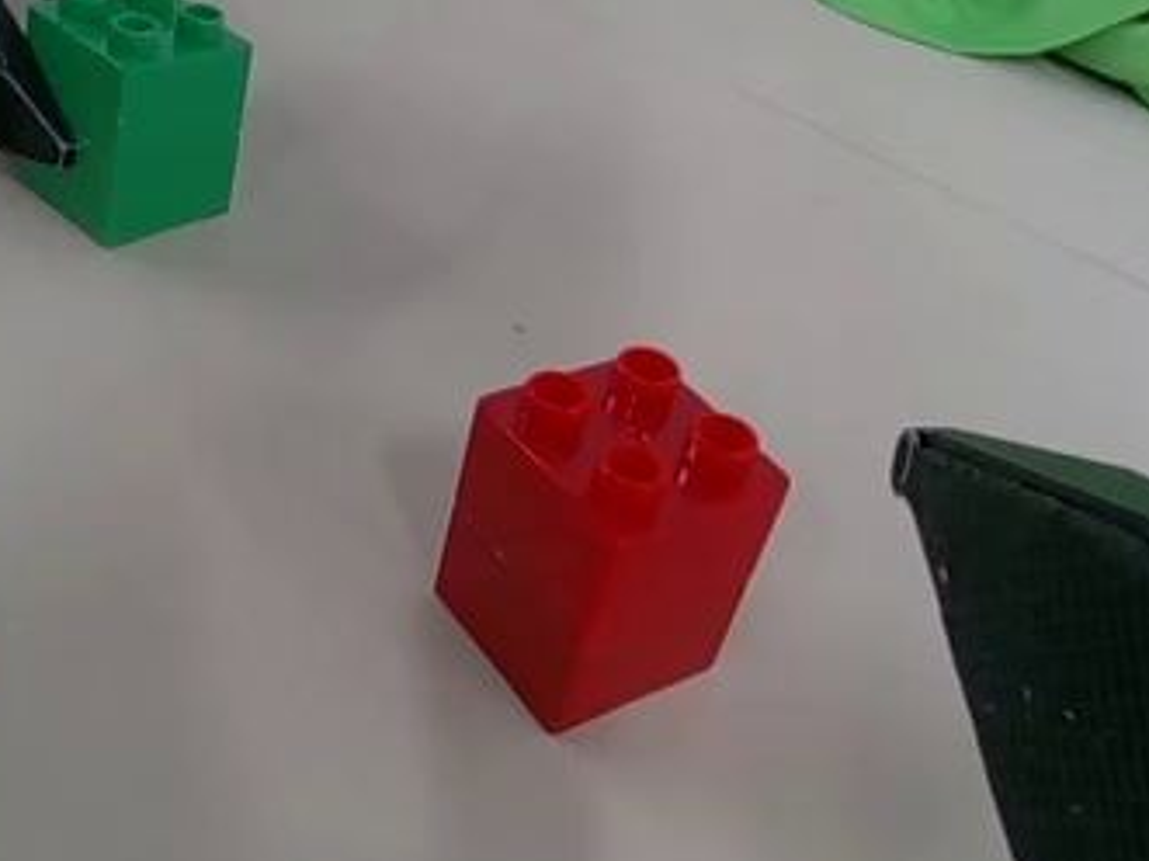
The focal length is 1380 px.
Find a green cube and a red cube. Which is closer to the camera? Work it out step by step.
Green cube: pixel (144, 67), depth ≈ 24.9 cm
Red cube: pixel (616, 515), depth ≈ 17.1 cm
Comparison: 17.1 < 24.9
Answer: red cube
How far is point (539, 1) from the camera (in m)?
0.407
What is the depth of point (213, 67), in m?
0.260
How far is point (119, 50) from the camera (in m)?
0.250
